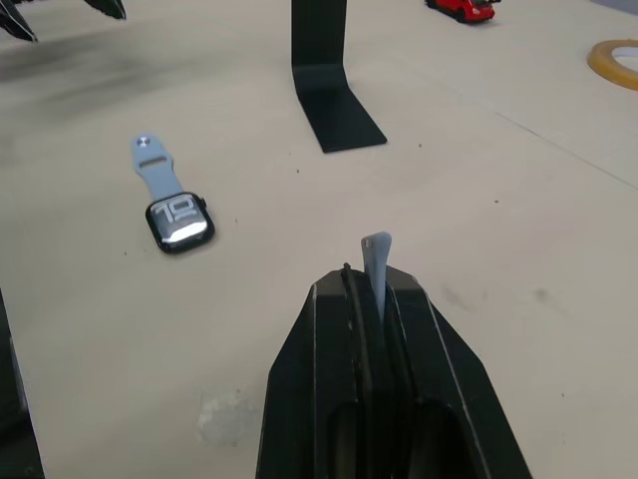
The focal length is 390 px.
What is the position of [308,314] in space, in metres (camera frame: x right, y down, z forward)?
(-0.002, 0.014, 0.073)

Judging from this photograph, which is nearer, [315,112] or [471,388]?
[471,388]

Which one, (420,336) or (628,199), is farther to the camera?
(628,199)

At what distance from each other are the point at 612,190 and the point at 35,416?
38.9 centimetres

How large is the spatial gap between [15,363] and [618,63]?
23.55 inches

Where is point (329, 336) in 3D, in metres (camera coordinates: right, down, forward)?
(0.002, 0.016, 0.066)

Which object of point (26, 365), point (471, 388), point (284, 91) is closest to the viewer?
point (471, 388)

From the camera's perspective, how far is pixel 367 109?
14.37 inches

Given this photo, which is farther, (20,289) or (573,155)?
(573,155)

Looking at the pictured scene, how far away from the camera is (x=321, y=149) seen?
1.036 feet

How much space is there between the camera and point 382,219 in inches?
10.29

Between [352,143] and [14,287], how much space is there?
249 millimetres

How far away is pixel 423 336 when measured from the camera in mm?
66

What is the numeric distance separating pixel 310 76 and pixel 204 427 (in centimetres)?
31.6

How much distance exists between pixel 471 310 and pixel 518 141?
194 millimetres

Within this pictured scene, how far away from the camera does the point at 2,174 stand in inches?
11.26

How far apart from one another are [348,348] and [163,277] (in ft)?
0.612

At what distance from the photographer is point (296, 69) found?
1.214 feet

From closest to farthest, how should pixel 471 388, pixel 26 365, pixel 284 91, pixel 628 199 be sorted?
pixel 471 388, pixel 26 365, pixel 628 199, pixel 284 91

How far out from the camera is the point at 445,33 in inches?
19.64

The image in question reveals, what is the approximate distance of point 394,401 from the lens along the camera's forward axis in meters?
0.060

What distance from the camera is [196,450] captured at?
0.541ft

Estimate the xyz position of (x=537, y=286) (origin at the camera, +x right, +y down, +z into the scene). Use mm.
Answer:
(128, 27, 226)
